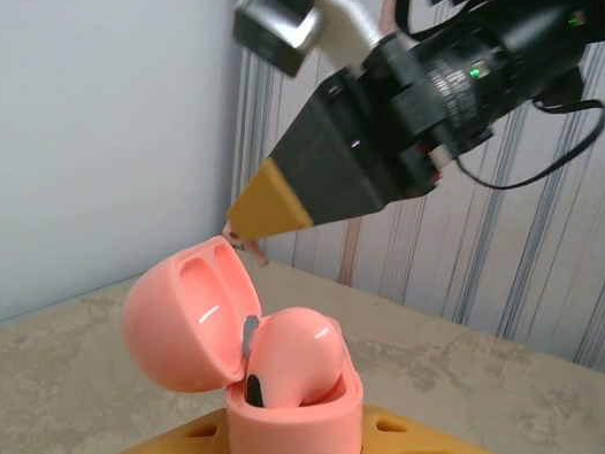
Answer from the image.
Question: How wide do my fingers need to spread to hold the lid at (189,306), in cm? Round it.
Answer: Maybe 2 cm.

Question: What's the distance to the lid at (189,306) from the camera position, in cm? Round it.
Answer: Somewhere near 7 cm.

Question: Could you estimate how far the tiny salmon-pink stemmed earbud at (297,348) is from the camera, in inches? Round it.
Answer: Around 3 in.

